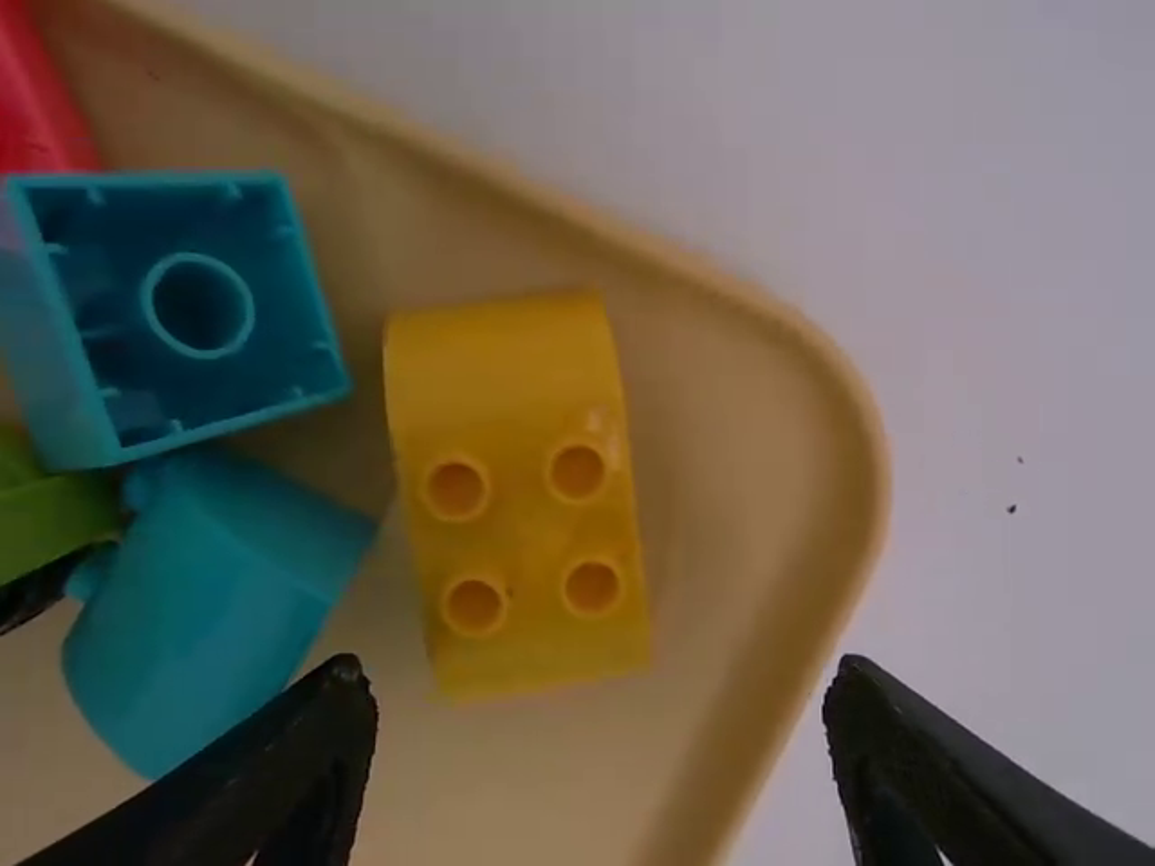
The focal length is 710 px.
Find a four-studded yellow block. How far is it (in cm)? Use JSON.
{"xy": [533, 507], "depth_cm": 9.7}
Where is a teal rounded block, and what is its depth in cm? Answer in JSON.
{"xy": [219, 598], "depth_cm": 9.0}
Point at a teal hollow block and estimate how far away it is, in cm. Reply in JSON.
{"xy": [201, 316], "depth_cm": 9.4}
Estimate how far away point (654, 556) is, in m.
0.119
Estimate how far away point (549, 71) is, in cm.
10.9
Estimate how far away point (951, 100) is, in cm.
11.7
